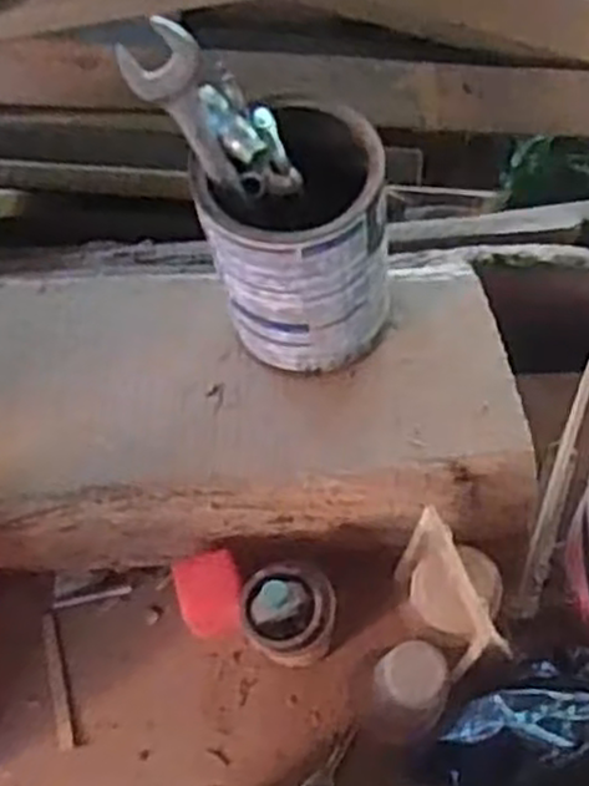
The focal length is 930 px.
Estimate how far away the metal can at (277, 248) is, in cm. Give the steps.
Edges: (286, 97), (286, 372)
Real size ≈ 20.0 cm
Apparent size = 372 − 97 = 275 px
Depth = focal length × real size ÷ apparent size = 930 × 20.0 ÷ 275 = 67.6 cm
